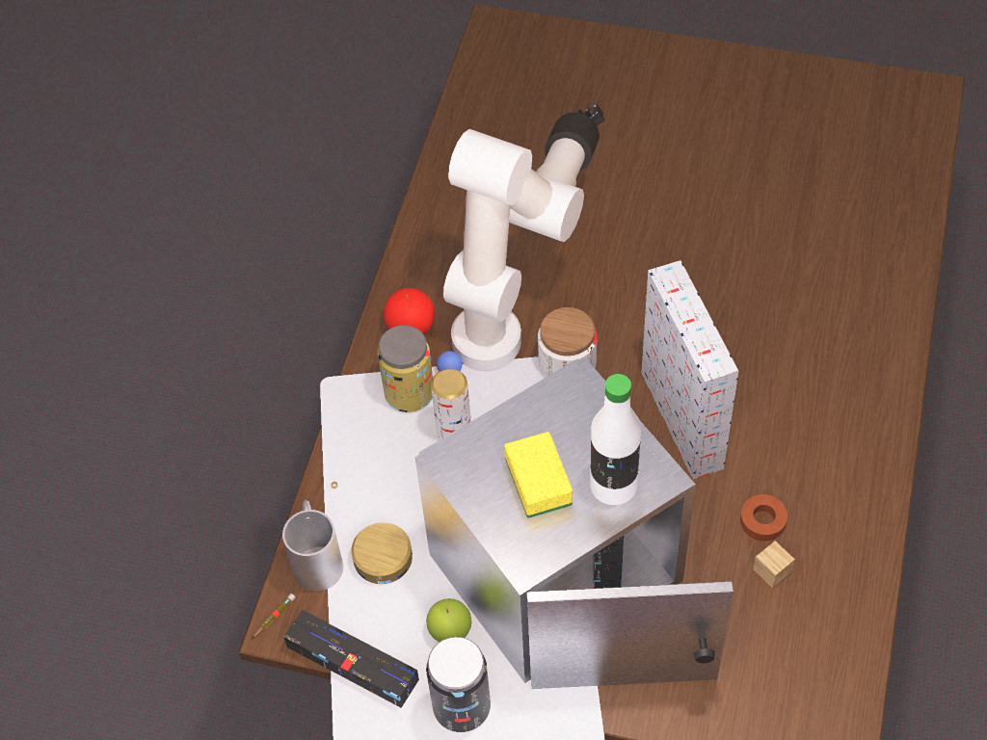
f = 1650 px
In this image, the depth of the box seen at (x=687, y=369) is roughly 2.3 meters.
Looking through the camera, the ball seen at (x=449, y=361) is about 2.5 meters away.
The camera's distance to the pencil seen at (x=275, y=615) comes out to 2.3 meters.
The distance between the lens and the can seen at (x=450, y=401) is 2.4 meters.
